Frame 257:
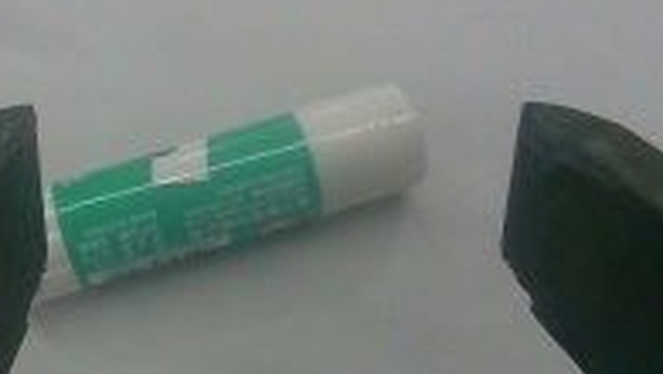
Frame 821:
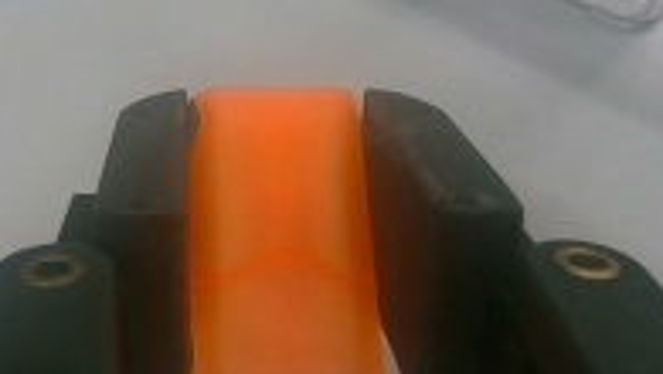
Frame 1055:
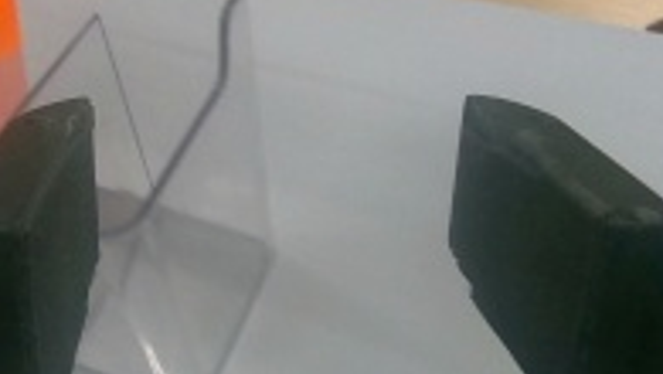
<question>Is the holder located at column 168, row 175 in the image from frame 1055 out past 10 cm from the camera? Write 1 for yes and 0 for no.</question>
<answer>1</answer>
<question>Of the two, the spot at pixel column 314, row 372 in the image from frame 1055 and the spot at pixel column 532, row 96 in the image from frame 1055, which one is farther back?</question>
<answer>The spot at pixel column 532, row 96 in the image from frame 1055.</answer>
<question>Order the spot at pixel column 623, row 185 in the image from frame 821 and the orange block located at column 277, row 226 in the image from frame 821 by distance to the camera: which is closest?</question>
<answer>The orange block located at column 277, row 226 in the image from frame 821.</answer>
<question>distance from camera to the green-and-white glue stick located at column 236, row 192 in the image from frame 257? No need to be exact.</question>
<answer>16 cm.</answer>
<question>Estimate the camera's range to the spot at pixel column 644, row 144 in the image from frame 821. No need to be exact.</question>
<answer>16 cm.</answer>
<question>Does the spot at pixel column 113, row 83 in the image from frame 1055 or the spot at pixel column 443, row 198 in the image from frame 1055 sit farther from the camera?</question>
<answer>The spot at pixel column 443, row 198 in the image from frame 1055.</answer>
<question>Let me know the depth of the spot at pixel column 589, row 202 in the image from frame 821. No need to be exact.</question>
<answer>15 cm.</answer>
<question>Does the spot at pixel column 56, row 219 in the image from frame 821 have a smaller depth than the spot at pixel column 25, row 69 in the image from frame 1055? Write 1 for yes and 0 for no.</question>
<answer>1</answer>
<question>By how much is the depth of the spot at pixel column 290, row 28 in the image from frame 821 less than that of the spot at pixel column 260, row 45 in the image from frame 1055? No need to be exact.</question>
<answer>11 cm.</answer>
